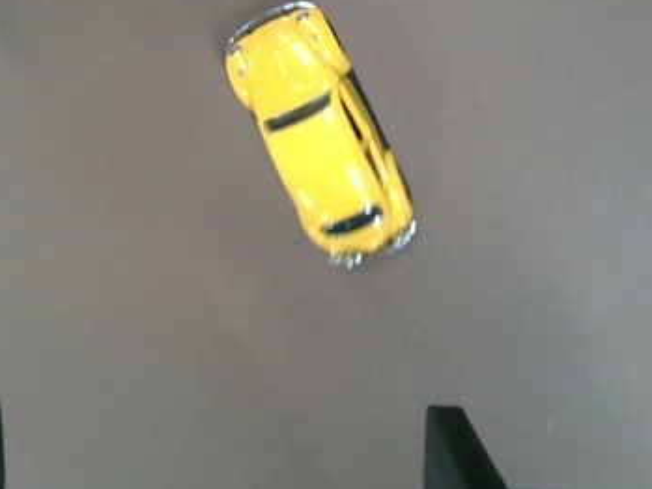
- Tell me if the yellow car would slide into a 4 in opening without touching the sides. Reply YES or NO.
- YES
- What would a ruler say the yellow car is, lengthwise, in inches?
- approximately 4 in
- Estimate how far from the lens the yellow car is. I need it in inches.
- approximately 11 in
